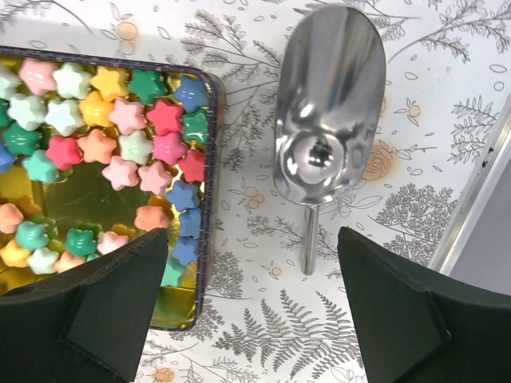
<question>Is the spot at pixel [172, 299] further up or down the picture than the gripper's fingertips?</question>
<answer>In the picture, the spot at pixel [172, 299] appears further down.</answer>
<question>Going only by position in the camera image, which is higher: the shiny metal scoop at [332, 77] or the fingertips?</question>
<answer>In the camera image, the shiny metal scoop at [332, 77] appears higher than the fingertips.</answer>
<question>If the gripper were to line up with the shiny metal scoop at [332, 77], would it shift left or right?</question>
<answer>To line up with the shiny metal scoop, the gripper must shift right.</answer>
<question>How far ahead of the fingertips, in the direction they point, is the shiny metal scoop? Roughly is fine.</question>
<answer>Along the tool axis, the shiny metal scoop sits beyond the tool tip by 0.07 meters.</answer>
